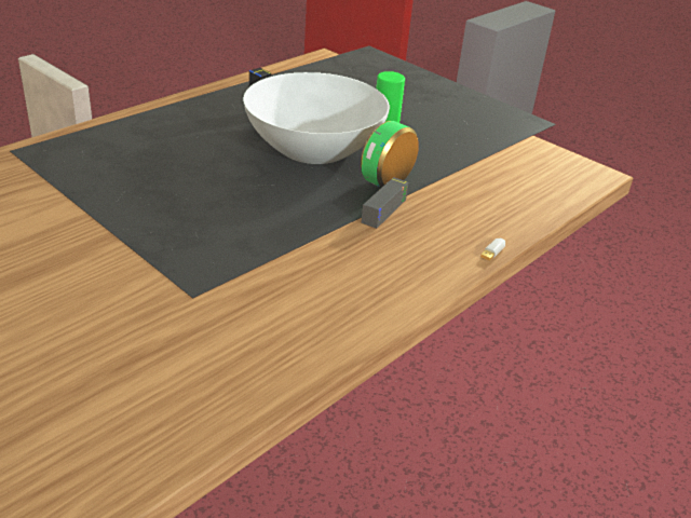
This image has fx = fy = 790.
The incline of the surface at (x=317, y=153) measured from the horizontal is 51°.
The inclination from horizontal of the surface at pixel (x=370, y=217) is 90°.
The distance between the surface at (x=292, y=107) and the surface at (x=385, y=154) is 0.236 m.
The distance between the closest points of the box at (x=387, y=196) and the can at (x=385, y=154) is 0.006 m.
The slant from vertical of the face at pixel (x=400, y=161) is 0°.
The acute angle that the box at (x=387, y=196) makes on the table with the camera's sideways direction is 61°.
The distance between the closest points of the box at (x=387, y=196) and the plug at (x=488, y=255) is 0.128 m.
